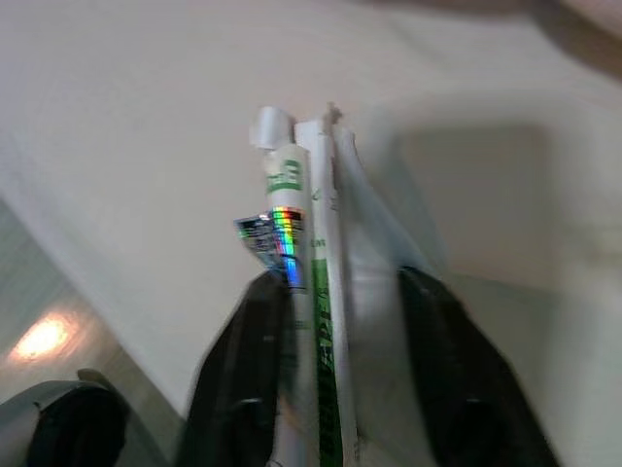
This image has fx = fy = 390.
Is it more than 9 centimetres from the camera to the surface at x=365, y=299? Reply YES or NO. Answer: YES
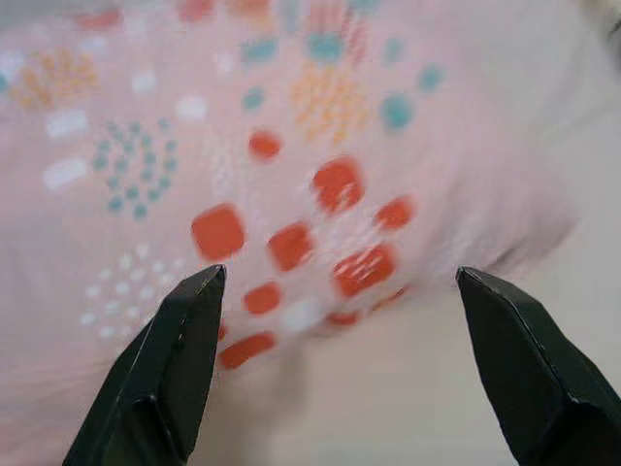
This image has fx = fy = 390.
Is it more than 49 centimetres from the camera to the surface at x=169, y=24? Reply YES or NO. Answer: NO
